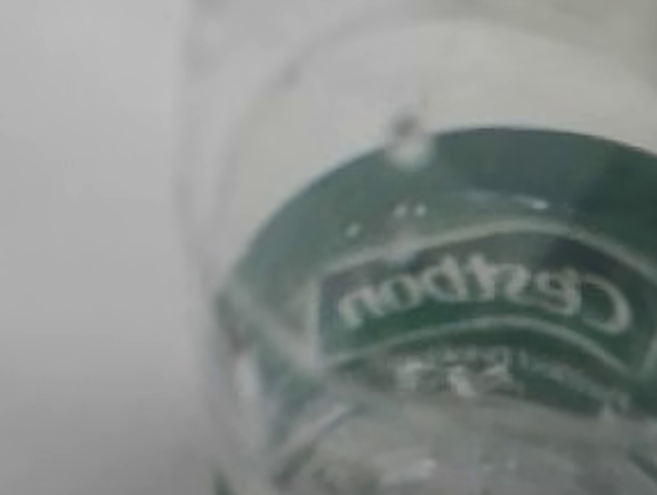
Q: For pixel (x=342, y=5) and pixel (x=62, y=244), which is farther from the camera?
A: pixel (x=342, y=5)
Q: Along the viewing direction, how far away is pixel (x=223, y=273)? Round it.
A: 8 in
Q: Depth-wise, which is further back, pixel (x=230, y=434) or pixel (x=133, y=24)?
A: pixel (x=133, y=24)
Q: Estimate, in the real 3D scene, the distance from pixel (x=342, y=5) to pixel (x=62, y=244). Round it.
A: 4 in
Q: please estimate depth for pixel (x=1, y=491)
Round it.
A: 7 in
